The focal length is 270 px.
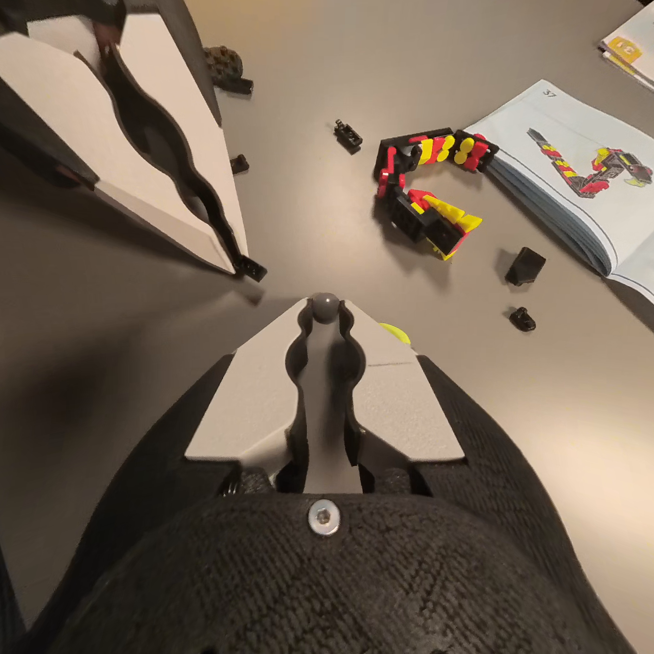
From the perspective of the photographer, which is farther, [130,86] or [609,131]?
[609,131]

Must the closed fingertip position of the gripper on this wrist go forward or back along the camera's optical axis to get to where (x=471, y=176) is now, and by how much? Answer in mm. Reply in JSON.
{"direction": "forward", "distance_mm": 34}

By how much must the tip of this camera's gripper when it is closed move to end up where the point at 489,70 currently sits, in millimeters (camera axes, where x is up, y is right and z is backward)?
(187, 127, -61)

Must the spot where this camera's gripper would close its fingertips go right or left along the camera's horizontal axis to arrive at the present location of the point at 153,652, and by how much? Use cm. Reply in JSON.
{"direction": "left", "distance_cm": 2.3}

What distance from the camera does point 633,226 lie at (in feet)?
0.563

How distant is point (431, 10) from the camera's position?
0.227m

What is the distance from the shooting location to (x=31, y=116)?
0.294 feet

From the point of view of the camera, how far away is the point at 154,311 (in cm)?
14.8

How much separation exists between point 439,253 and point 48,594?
25.0 centimetres

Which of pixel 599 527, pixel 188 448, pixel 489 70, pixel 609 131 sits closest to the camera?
pixel 188 448

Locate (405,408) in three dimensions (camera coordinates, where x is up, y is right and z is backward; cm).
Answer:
(-2.3, 2.2, -7.6)

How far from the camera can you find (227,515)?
0.050 metres

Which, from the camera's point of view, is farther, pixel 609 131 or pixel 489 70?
pixel 489 70

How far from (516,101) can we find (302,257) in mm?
207

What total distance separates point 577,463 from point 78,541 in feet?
0.796

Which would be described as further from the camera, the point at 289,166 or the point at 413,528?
the point at 289,166

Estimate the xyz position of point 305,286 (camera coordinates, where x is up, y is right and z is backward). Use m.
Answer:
(0.023, -0.012, -0.158)

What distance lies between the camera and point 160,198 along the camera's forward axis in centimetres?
11.6

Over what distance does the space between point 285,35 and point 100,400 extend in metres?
0.278

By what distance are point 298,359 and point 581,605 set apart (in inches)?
3.37

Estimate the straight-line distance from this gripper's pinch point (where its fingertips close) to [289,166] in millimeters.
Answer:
97

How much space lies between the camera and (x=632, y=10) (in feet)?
0.811

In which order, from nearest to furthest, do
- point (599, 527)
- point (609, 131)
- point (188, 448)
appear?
point (188, 448) < point (599, 527) < point (609, 131)

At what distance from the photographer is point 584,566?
5.21 inches

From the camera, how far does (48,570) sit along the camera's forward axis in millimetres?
116

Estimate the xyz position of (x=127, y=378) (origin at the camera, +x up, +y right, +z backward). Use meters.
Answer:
(-0.026, -0.101, -0.138)

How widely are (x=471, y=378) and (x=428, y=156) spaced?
142 millimetres
